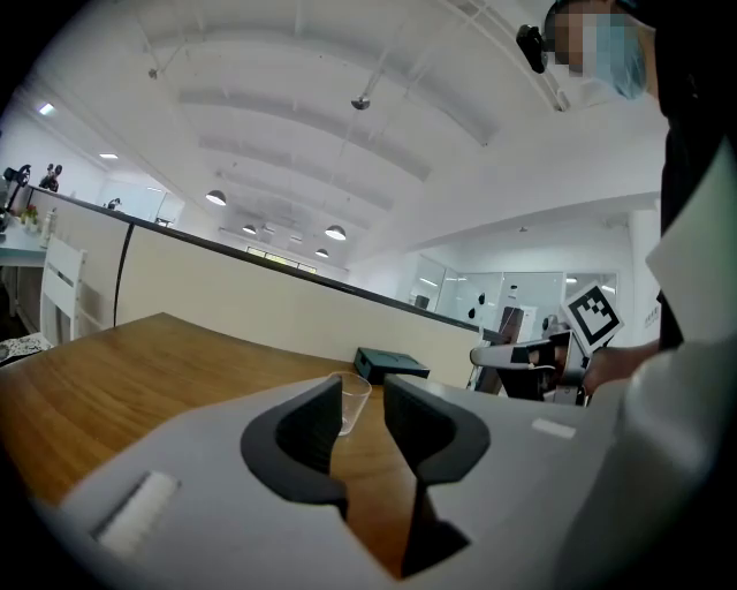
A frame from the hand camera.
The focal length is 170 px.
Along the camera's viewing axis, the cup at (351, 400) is 0.26 meters out.
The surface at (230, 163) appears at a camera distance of 2.94 meters.
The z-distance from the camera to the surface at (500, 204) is 1.50 meters.
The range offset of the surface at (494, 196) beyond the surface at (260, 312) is 1.07 meters.
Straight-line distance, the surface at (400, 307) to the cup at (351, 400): 0.51 meters.
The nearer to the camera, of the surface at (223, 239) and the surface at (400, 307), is the surface at (400, 307).
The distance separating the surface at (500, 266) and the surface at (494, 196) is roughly 2.27 meters.
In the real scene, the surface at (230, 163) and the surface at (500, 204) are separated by 5.42 meters, point to point.
